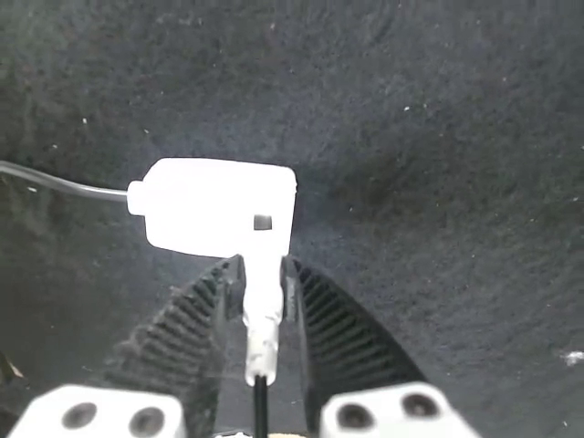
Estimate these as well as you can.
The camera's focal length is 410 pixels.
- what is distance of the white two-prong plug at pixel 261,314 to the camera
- 12.3 centimetres.
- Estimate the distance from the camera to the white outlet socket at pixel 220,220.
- 14.0 centimetres.
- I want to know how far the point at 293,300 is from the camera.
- 12.1 centimetres.
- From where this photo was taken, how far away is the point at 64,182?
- 15.2 centimetres.
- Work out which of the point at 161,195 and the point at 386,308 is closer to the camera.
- The point at 161,195.
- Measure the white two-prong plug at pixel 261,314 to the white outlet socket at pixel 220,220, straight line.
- 3.6 centimetres.
